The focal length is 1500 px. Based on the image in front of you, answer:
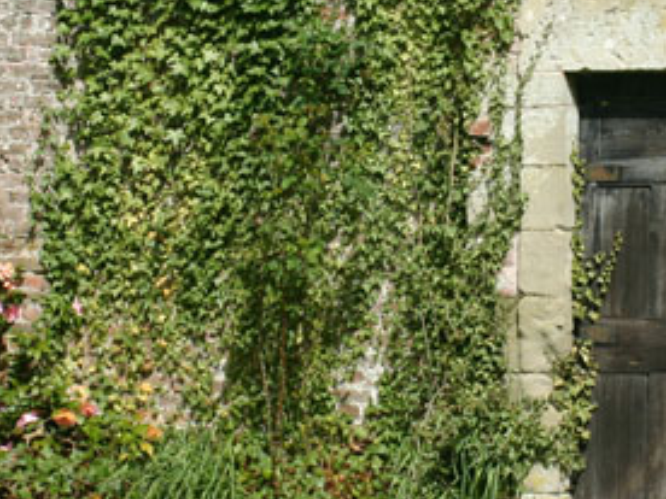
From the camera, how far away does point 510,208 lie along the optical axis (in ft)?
22.8

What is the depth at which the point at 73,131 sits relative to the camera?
794 centimetres

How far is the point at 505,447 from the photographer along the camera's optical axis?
6863 mm

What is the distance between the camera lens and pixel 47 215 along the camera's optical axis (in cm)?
794

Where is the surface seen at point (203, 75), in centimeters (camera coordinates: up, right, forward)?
(88, -65, 760)

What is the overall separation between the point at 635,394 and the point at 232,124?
2372mm

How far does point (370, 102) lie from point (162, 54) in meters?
1.16

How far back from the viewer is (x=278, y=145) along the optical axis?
7.28 meters

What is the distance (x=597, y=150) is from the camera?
7.01 m

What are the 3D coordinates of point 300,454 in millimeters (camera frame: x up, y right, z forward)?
(-974, -151, 7251)

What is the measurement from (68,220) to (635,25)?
3.08m

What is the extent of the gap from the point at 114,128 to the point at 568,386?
2.68 meters

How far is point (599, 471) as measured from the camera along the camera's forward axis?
6987 millimetres

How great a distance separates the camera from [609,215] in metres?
6.99

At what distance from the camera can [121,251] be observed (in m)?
7.75

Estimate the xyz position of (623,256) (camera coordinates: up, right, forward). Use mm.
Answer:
(-36, 1362, 6976)

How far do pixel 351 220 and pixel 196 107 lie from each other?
1.02 m

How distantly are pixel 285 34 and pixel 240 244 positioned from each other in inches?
41.8
